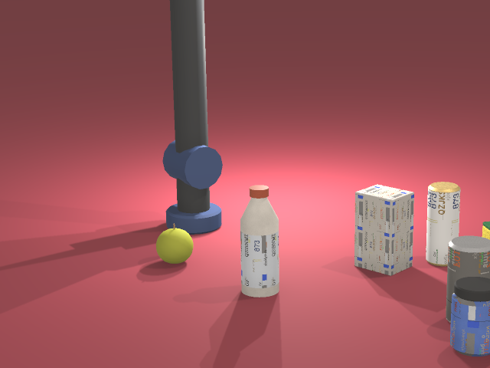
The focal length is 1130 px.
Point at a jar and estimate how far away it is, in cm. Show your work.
Position in the image: (471, 317)
Edges: (470, 277), (470, 356)
Span in pixels = 356 - 277 = 79 px
True span ≈ 10.8 cm
Distance = focal length · true span / span in pixels = 1130 · 10.8 / 79 = 154.5 cm
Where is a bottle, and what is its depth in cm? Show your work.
Position in the image: (259, 245)
Edges: (259, 185), (259, 297)
Span in pixels = 297 - 185 = 112 px
True span ≈ 17.6 cm
Distance = focal length · true span / span in pixels = 1130 · 17.6 / 112 = 177.6 cm
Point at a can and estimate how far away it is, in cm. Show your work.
Position in the image: (442, 221)
Edges: (441, 265), (444, 182)
Span in pixels = √((444 - 441)² + (265 - 182)²) = 83 px
True span ≈ 13.9 cm
Distance = focal length · true span / span in pixels = 1130 · 13.9 / 83 = 189.2 cm
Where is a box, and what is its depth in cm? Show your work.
Position in the image: (383, 229)
Edges: (382, 273), (385, 186)
Span in pixels = √((385 - 382)² + (273 - 186)²) = 87 px
True span ≈ 14.3 cm
Distance = focal length · true span / span in pixels = 1130 · 14.3 / 87 = 185.7 cm
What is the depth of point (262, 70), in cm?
372.7
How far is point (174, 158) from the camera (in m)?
2.067
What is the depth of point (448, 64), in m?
3.803
